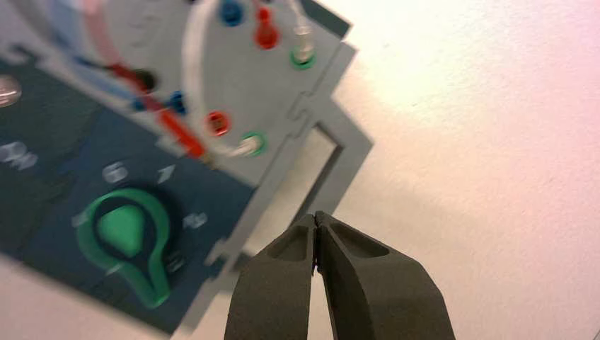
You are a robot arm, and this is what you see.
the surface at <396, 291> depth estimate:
0.07m
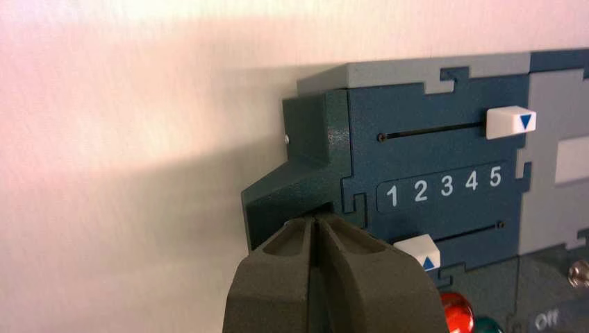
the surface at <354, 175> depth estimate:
0.13m
